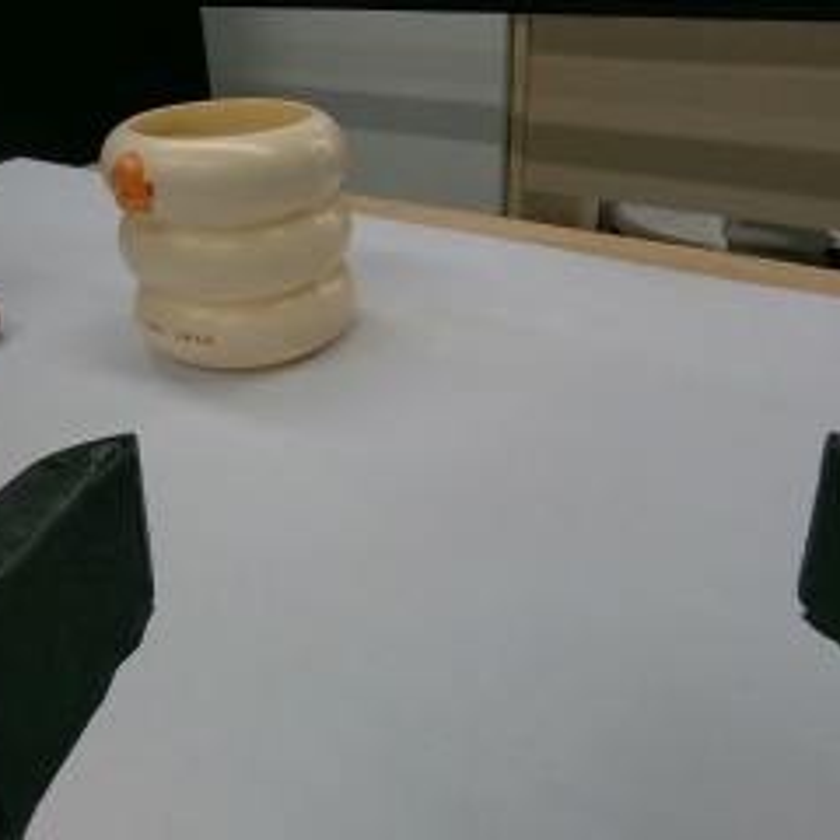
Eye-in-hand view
How wide is the cup seen at (222, 166), so I know how far to open the claw?
1) 9.5cm
2) 15.4cm
3) 5.8cm
4) 24.9cm
-> 1
